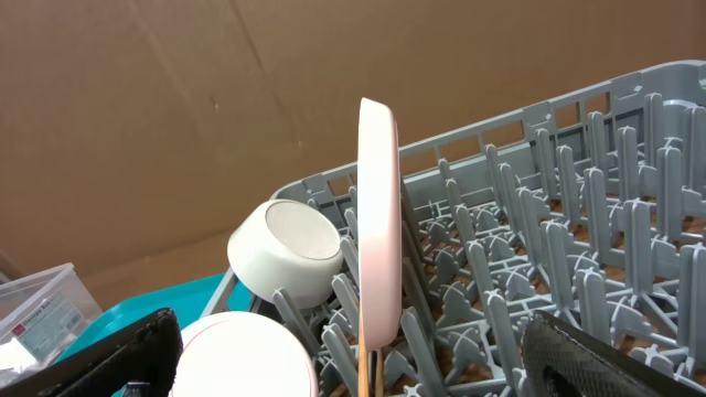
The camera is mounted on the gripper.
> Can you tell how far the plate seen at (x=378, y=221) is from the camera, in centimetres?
18.5 cm from the camera.
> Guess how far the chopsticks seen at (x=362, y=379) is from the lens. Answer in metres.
Approximately 0.235 m.
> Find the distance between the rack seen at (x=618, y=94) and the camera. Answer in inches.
Looks like 15.3 in.
